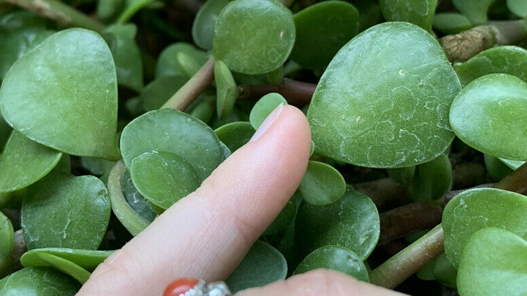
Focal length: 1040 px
the round succulent leaf at (x=384, y=99) distance from lens - 15.2 cm.
gripper opening for the round succulent leaf at (x=384, y=99) - 2.3 cm.
